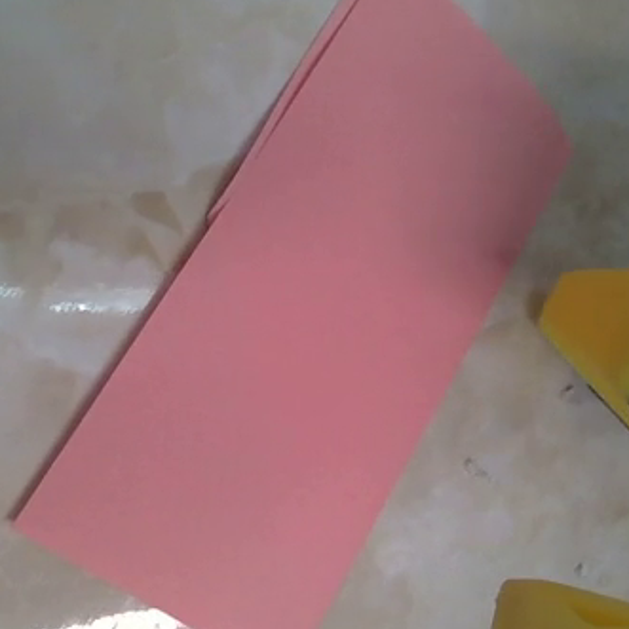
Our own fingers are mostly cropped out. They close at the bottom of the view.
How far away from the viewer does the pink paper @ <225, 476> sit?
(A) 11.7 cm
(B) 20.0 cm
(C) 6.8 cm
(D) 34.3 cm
B
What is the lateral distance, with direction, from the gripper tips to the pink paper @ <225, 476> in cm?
0.2 cm to the left
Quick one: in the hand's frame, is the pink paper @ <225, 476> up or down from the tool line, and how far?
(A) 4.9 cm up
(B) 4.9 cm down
B
